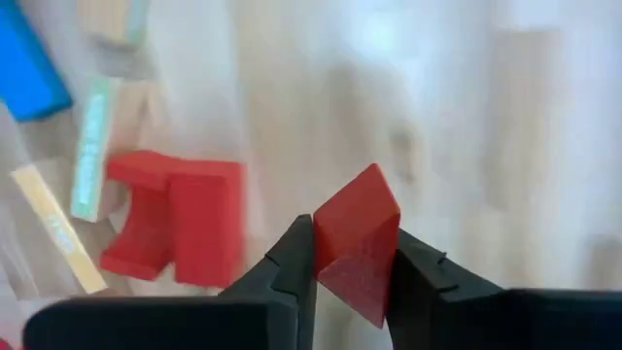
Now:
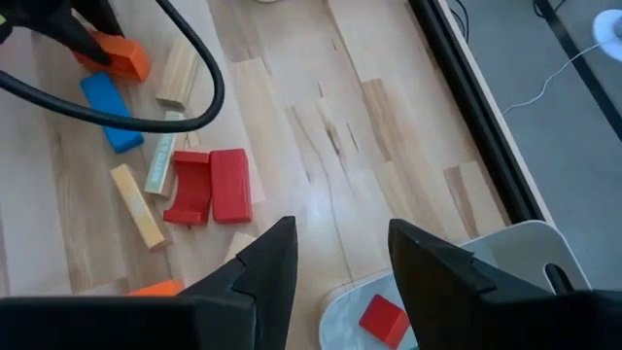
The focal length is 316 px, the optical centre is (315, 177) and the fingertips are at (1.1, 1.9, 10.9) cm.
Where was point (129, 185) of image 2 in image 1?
[46, 201]
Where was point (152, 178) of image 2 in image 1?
[79, 197]
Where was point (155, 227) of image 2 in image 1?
[95, 269]
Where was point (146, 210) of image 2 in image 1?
[78, 246]
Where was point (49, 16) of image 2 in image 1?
out of view
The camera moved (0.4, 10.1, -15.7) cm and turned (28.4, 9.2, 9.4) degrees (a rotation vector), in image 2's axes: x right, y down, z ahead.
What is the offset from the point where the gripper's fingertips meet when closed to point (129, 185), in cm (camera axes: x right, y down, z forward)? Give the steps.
Same point in image 1: (46, 201)
Lens distortion: small
Without the rotation = (46, 201) rotated by (-28.4, -9.2, -9.4) degrees = (-123, 484)
Parallax in y = 484 - 185 = 299 px
Pixels from centre = 484 - 177 = 307 px
Depth = (focal length · move down - pixels from centre · move ahead) / parallax = (316 · 10.1 - 307 · (-15.7)) / 299 = (3191.6 - (-4819.9)) / 299 = 8011.5 / 299 = 26.8 cm
Right of the camera = (x - centre x) · depth / focal length = (129 - 315) · 26.8 / 316 = -15.8 cm
Down from the camera = (y - centre y) · depth / focal length = (185 - 177) · 26.8 / 316 = 0.7 cm
Offset = (right, down, depth) - fingertips = (-15.8, 0.7, 26.8) - (1.1, 1.9, 10.9) = (-16.9, -1.2, 15.9) cm
Between the fingers? no
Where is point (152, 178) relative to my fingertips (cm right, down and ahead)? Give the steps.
Same point in image 1: (79, 197)
Lens distortion: small
Without the rotation = (79, 197) rotated by (-28.4, -9.2, -9.4) degrees = (-62, 462)
Parallax in y = 462 - 178 = 284 px
Pixels from centre = 462 - 177 = 285 px
Depth = (focal length · move down - pixels from centre · move ahead) / parallax = (316 · 10.1 - 285 · (-15.7)) / 284 = (3191.6 - (-4474.5)) / 284 = 7666.1 / 284 = 27.0 cm
Right of the camera ≈ -14.1 cm
Down from the camera ≈ 0.1 cm
Offset = (right, down, depth) - fingertips = (-14.1, 0.1, 27.0) - (1.1, 1.9, 10.9) = (-15.2, -1.8, 16.1) cm
Between the fingers? no
